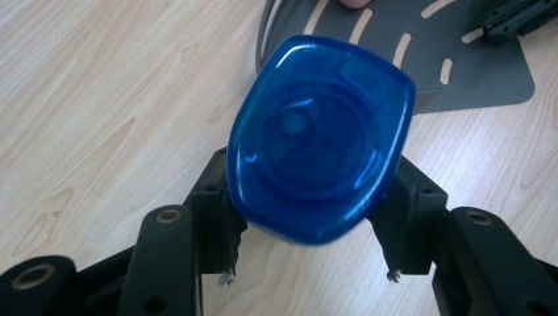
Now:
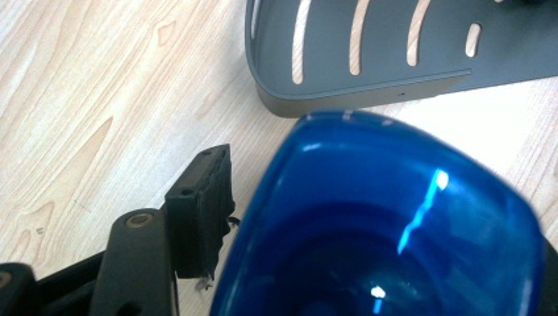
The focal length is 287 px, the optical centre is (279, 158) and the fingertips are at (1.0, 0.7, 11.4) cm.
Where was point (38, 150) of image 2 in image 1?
[66, 143]
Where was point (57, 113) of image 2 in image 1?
[87, 113]
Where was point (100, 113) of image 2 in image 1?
[125, 114]
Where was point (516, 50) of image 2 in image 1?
[482, 81]
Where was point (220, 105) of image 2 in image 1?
[229, 114]
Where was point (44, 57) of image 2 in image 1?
[82, 66]
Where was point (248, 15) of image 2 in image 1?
[259, 39]
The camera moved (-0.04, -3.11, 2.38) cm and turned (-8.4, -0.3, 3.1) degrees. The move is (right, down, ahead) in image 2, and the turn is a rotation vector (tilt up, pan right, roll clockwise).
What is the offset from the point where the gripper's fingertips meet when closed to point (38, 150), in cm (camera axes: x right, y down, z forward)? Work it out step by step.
Same point in image 1: (66, 143)
Lens distortion: small
With the camera's turn undone = (66, 143) rotated by (8.4, 0.3, -3.1) degrees = (63, 112)
Parallax in y = 112 - 150 = -38 px
Pixels from centre = 112 - 158 = -46 px
Depth = (focal length * move down - pixels from centre * move ahead) / parallax = (287 * (-3.11) - (-46) * 2.38) / (-38) = (-892.57 - (-109.48)) / (-38) = -783.09 / (-38) = 20.6 cm
Right of the camera ~ -17.5 cm
Down from the camera ~ -0.5 cm
Offset = (right, down, depth) - fingertips = (-17.5, -0.5, 20.6) - (1.0, 0.7, 11.4) = (-18.5, -1.2, 9.2) cm
Between the fingers? no
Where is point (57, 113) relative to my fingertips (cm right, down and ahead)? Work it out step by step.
Same point in image 1: (87, 113)
Lens distortion: small
With the camera's turn undone = (87, 113) rotated by (8.4, 0.3, -3.1) degrees = (80, 80)
Parallax in y = 80 - 113 = -33 px
Pixels from centre = 80 - 158 = -78 px
Depth = (focal length * move down - pixels from centre * move ahead) / parallax = (287 * (-3.11) - (-78) * 2.38) / (-33) = (-892.57 - (-185.64)) / (-33) = -706.93 / (-33) = 21.4 cm
Right of the camera ~ -16.8 cm
Down from the camera ~ -3.4 cm
Offset = (right, down, depth) - fingertips = (-16.8, -3.4, 21.4) - (1.0, 0.7, 11.4) = (-17.8, -4.1, 10.0) cm
Between the fingers? no
